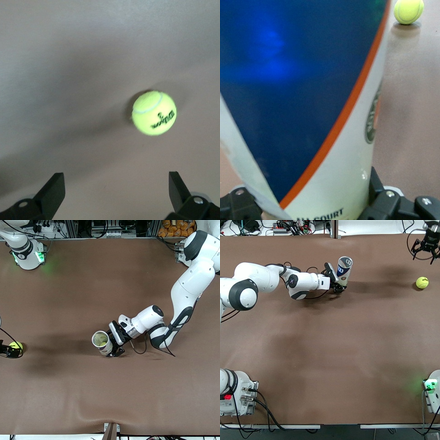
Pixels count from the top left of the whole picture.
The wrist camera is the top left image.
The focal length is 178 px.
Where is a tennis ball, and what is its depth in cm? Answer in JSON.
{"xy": [154, 112], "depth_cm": 25.0}
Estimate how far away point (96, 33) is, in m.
0.253
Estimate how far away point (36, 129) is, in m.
0.307
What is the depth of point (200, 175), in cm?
38.9
